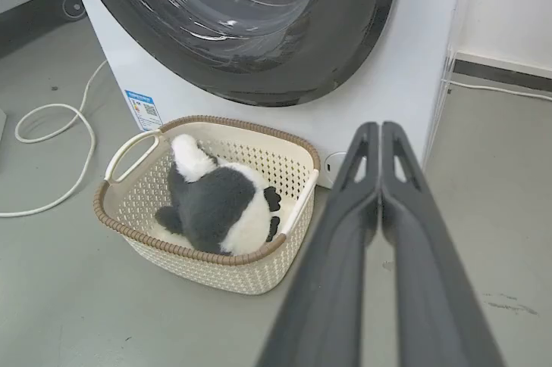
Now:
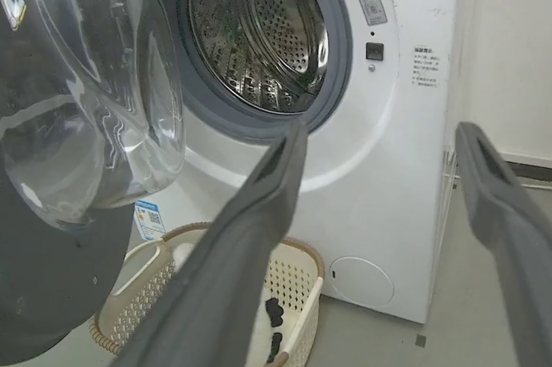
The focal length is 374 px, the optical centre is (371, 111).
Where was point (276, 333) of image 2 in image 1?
[274, 217]
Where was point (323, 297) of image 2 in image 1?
[318, 187]
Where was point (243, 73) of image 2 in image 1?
out of view
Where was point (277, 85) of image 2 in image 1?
out of view
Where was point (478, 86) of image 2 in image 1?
out of view
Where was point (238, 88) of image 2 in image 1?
out of view
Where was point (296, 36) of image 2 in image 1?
out of view
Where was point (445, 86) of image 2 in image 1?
out of view
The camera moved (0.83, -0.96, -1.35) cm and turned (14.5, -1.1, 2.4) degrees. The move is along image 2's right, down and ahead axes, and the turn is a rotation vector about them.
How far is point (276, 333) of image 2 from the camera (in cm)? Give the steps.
Same point in image 1: (274, 217)
Lens distortion: small
Corrected for the turn = (274, 217) rotated by (-14.5, 1.1, -2.4) degrees = (278, 333)
Shift in x = 278 - 276 = 2 px, too small to triangulate
Depth by eye ≈ 56.2 cm
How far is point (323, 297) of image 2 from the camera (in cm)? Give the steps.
Same point in image 1: (318, 187)
Lens distortion: small
Corrected for the turn = (318, 187) rotated by (-14.5, 1.1, -2.4) degrees = (326, 295)
Shift in x = 326 - 323 = 3 px, too small to triangulate
Depth by eye ≈ 69.1 cm
